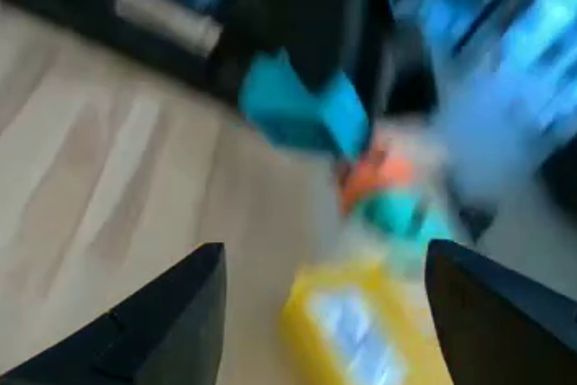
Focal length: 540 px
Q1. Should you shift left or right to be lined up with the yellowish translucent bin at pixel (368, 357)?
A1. Right.

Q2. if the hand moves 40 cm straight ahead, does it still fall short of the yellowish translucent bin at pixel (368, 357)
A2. No.

